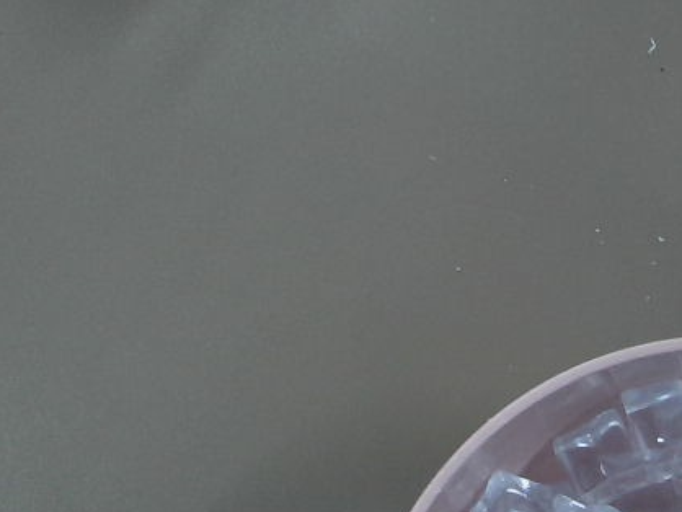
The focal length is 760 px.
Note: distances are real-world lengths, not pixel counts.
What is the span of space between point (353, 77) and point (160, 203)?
9.9 cm

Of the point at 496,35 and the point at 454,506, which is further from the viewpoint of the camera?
the point at 496,35

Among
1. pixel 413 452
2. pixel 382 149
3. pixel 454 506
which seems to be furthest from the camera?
pixel 382 149

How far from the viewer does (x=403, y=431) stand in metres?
0.294

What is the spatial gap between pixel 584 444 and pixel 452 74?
0.171 metres

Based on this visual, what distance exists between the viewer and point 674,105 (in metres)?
0.305

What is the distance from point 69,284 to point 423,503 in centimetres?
19.9

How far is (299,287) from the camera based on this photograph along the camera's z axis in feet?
1.035

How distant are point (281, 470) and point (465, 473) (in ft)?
0.363

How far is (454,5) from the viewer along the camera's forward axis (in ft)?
1.092

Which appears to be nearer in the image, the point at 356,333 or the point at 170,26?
the point at 356,333

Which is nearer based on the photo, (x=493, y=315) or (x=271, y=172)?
(x=493, y=315)

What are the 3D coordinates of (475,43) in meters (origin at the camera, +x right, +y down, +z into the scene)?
(0.058, -0.093, 0.327)

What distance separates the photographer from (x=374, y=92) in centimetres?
33.0

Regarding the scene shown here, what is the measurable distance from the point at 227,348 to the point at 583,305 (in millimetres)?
144

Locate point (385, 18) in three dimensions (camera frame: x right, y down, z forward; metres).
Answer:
(0.020, -0.105, 0.337)

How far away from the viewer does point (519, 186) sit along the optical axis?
1.013 feet

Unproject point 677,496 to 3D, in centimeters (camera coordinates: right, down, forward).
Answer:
(10.1, 7.2, 21.9)

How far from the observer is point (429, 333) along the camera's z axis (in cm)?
30.1

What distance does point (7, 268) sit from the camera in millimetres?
339

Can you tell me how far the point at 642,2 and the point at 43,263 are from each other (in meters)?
0.280

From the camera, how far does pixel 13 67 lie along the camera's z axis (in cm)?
36.3

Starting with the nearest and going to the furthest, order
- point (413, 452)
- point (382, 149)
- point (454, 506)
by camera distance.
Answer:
point (454, 506)
point (413, 452)
point (382, 149)
